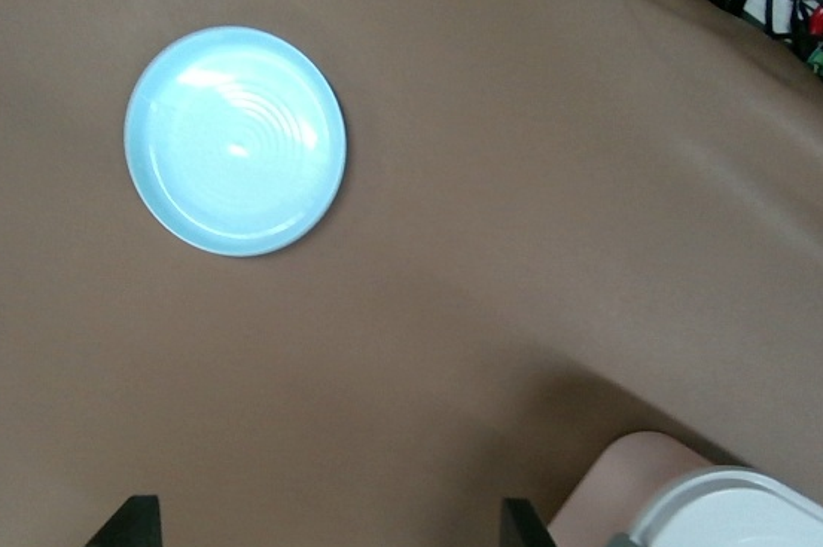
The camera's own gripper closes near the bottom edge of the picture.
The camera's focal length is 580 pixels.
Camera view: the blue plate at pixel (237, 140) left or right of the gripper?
Left.
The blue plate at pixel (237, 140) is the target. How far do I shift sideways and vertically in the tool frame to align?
Left by 101 millimetres, up by 180 millimetres.
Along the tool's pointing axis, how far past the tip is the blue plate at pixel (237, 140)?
346 millimetres.
